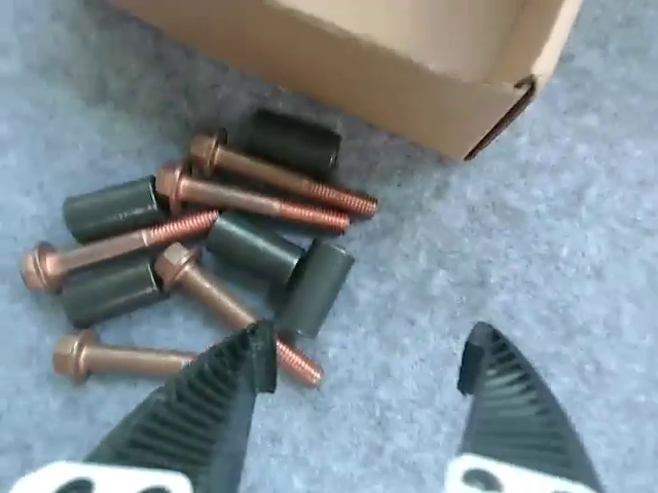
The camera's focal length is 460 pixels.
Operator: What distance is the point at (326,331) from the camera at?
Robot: roughly 18.4cm
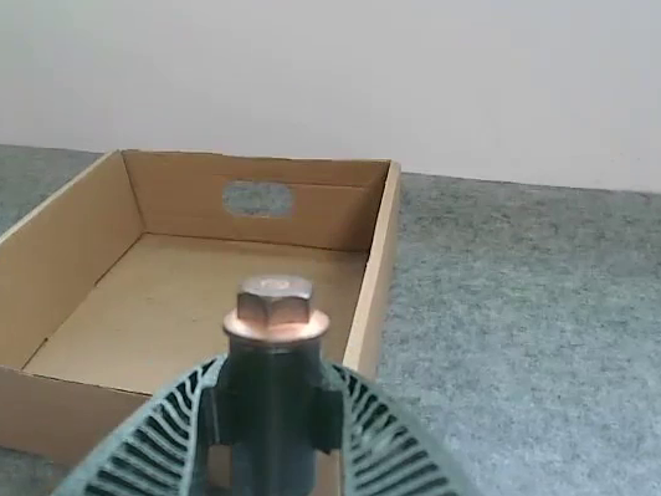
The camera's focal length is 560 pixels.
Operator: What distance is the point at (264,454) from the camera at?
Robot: roughly 11.3cm
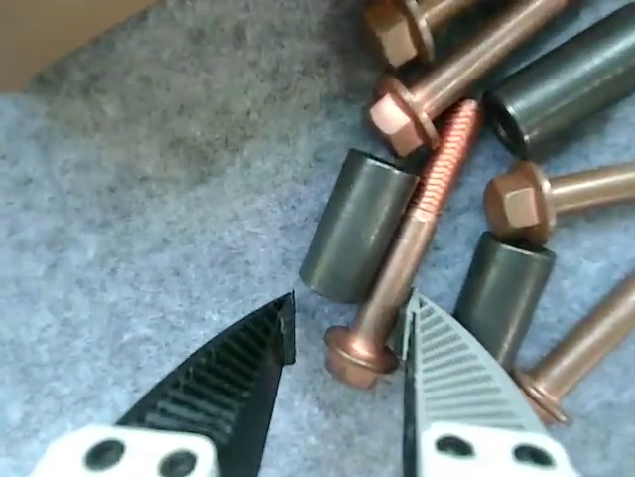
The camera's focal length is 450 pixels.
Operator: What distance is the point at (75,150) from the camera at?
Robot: roughly 11.5cm
